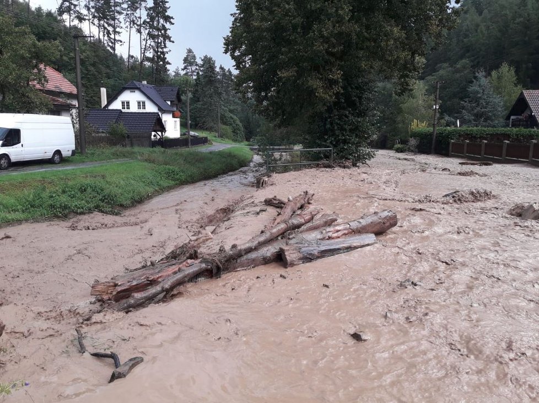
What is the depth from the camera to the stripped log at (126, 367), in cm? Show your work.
Opposite edges: (108, 381), (142, 357)
Real size across the line of sight ~ 41.8 cm
Size in pixels = sqrt((142 - 108)**2 + (381 - 357)**2) = 42 px
Focal length ~ 410 px
Depth = focal length * real size / size in pixels = 410 * 41.8 / 42 = 408.0 cm
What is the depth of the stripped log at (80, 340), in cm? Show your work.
Opposite edges: (78, 327), (83, 353)
Real size across the line of sight ~ 30.5 cm
Size in pixels = sqrt((83 - 78)**2 + (353 - 327)**2) = 26 px
Depth = focal length * real size / size in pixels = 410 * 30.5 / 26 = 481.0 cm
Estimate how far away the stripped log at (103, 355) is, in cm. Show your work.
Opposite edges: (90, 352), (118, 367)
Real size across the line of sight ~ 34.0 cm
Size in pixels = sqrt((118 - 90)**2 + (367 - 352)**2) = 32 px
Depth = focal length * real size / size in pixels = 410 * 34.0 / 32 = 435.6 cm
